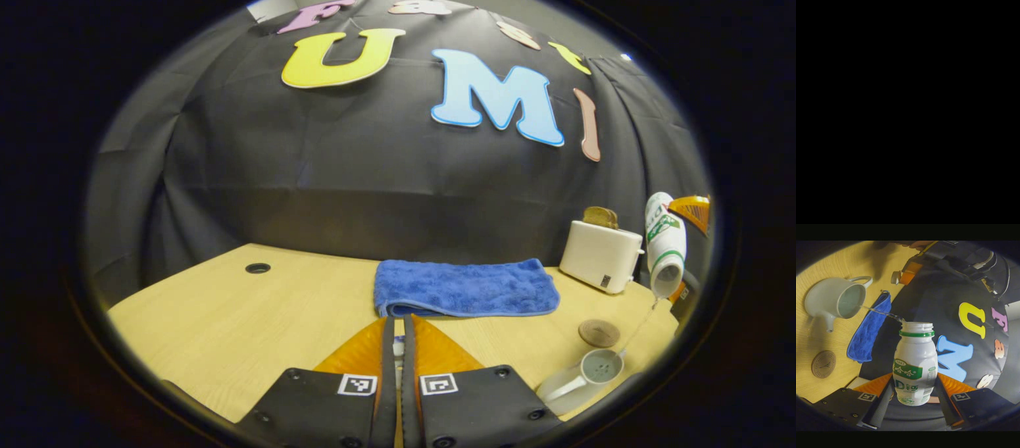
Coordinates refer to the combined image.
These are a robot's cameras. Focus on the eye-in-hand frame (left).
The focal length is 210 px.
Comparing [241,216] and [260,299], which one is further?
[241,216]

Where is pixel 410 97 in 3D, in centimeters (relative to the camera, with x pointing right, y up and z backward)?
(3.0, 36.3, -45.0)

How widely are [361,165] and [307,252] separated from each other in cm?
30.3

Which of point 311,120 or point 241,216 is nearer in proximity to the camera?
point 311,120

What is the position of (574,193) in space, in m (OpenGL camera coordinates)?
(0.548, 0.110, -0.486)

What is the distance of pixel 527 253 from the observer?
53.9cm

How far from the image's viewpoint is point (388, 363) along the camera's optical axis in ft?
0.255

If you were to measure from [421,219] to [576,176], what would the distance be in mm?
531

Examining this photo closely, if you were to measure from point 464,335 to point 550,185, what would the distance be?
0.515 metres

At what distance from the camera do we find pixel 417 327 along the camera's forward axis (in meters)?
0.119

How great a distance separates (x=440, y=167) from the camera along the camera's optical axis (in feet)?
1.595

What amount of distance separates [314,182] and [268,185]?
0.466 feet

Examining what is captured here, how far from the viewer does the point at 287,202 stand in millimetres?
508

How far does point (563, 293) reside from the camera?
35.5 centimetres

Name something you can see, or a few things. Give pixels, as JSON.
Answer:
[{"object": "teapot", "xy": [582, 377]}, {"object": "toaster", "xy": [600, 256]}]

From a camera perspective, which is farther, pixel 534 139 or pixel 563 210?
pixel 563 210

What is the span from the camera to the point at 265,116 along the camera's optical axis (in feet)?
1.406

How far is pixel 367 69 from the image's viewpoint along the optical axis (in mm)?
403
